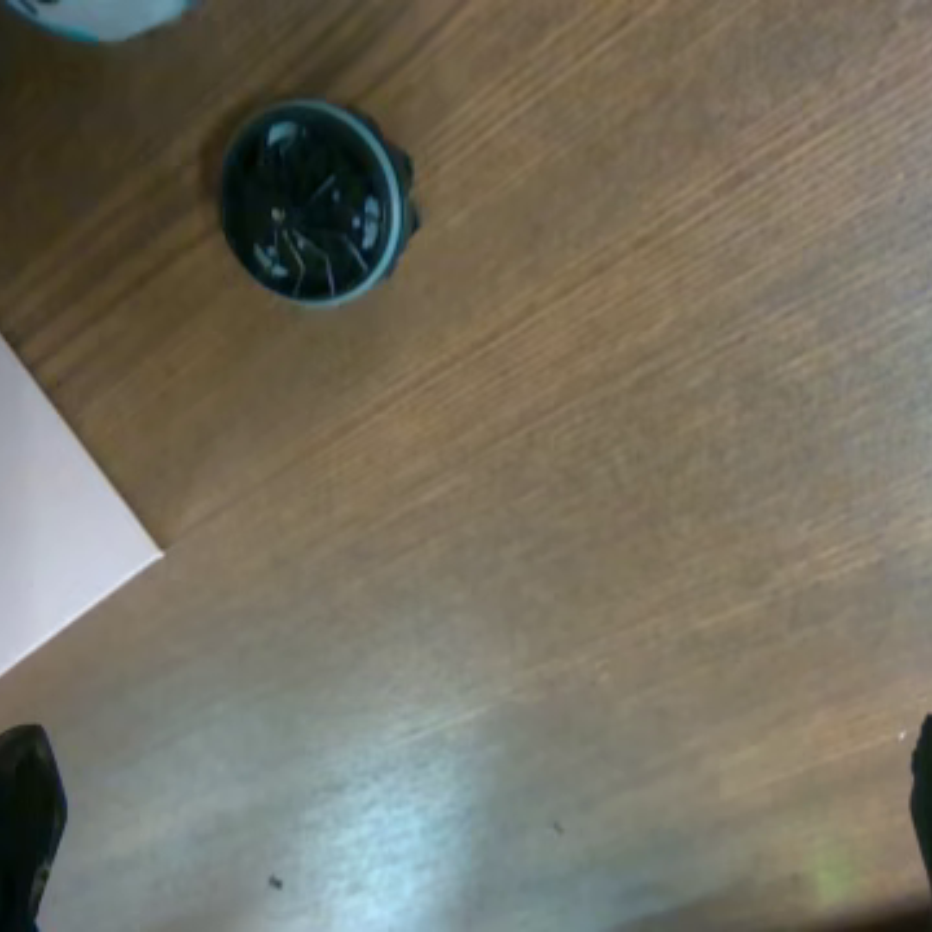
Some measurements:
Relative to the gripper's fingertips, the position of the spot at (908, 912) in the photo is lower.
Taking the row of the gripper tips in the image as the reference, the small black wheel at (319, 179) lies above it.
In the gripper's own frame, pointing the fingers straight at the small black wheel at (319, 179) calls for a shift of 4 cm to the left and 5 cm up.
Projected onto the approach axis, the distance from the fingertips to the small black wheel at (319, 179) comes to 16 cm.
